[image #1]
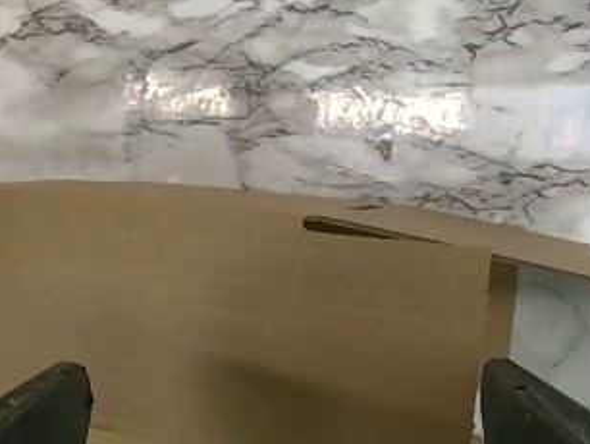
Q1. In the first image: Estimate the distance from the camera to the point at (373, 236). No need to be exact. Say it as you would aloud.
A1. Sixteen centimetres.

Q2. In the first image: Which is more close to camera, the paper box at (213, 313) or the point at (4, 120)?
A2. The paper box at (213, 313).

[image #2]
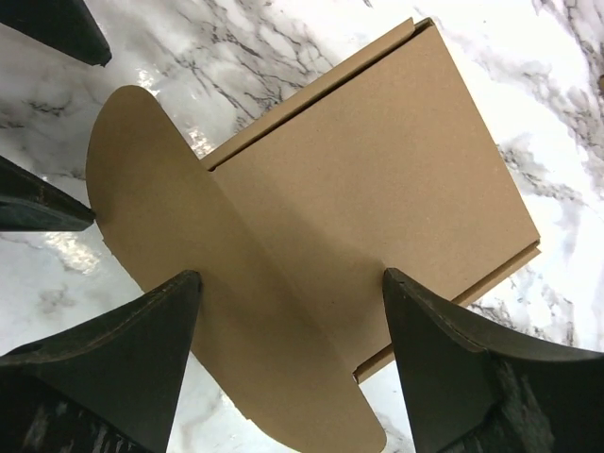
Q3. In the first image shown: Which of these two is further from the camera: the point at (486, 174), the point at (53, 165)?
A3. The point at (53, 165).

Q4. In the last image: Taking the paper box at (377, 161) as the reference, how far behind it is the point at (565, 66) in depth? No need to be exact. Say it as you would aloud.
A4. Eleven centimetres.

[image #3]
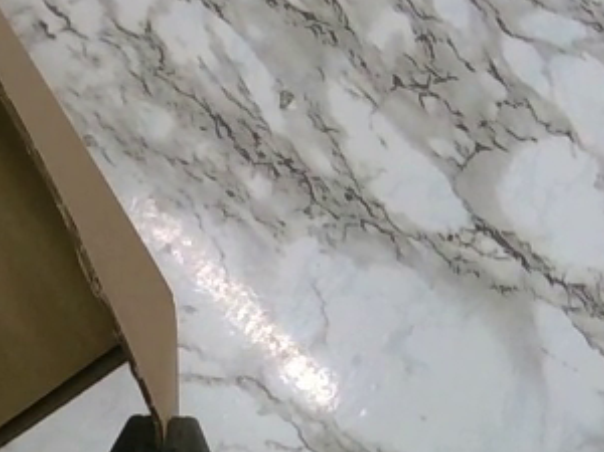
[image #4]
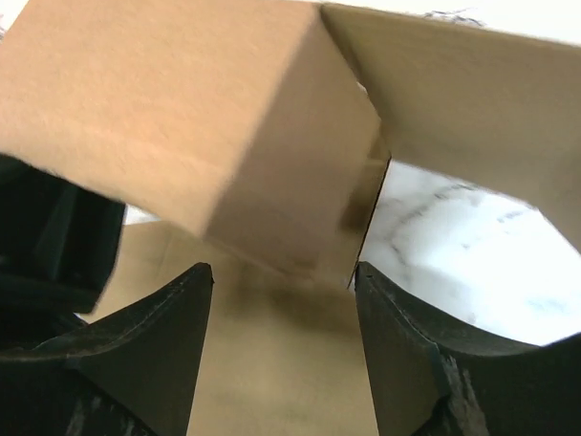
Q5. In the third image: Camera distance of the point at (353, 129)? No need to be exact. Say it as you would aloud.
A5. Thirty centimetres.

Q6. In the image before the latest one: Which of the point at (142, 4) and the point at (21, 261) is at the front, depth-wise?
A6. The point at (21, 261).

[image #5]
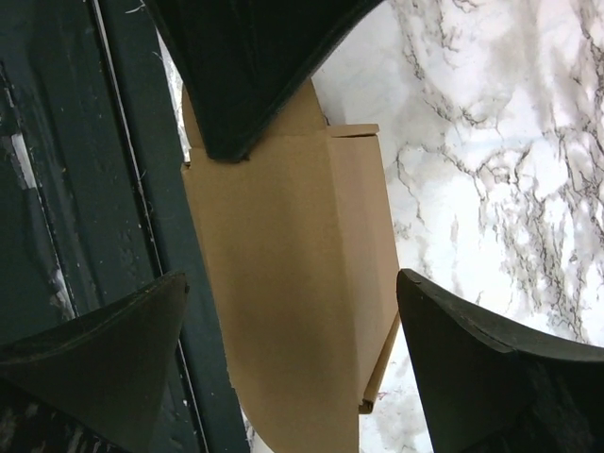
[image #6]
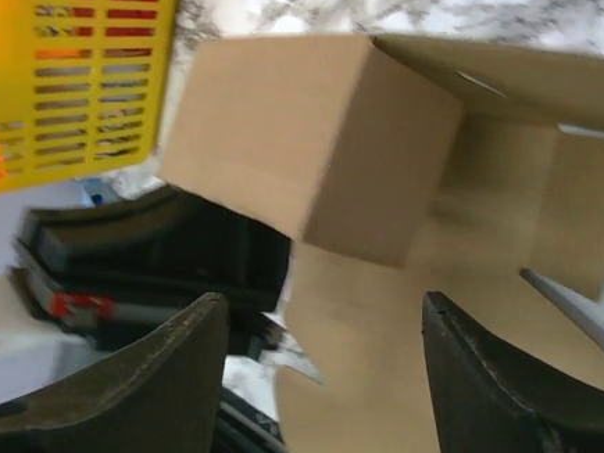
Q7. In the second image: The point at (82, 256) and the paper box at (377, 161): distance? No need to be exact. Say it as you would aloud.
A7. Fifteen centimetres.

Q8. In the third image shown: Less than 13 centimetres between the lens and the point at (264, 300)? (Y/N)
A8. N.

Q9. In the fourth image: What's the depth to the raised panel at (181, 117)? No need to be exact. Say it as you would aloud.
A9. Nine centimetres.

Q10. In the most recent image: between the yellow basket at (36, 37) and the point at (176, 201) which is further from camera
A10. The yellow basket at (36, 37).

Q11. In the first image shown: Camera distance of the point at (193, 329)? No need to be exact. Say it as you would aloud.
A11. Seventeen centimetres.

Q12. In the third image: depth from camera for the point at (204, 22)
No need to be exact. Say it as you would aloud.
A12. Twenty-seven centimetres.

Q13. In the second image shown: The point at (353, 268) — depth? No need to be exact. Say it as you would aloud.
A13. Fifteen centimetres.

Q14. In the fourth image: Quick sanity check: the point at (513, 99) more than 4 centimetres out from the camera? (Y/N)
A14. Y.

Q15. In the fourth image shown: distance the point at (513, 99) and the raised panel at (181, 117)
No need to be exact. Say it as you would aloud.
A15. Eight centimetres.

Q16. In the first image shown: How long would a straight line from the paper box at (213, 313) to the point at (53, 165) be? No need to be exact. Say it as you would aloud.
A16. Sixteen centimetres.

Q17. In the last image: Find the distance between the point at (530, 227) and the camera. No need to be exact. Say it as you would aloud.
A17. Twenty-two centimetres.

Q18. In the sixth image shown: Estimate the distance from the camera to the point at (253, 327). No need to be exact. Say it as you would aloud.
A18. Twenty-three centimetres.

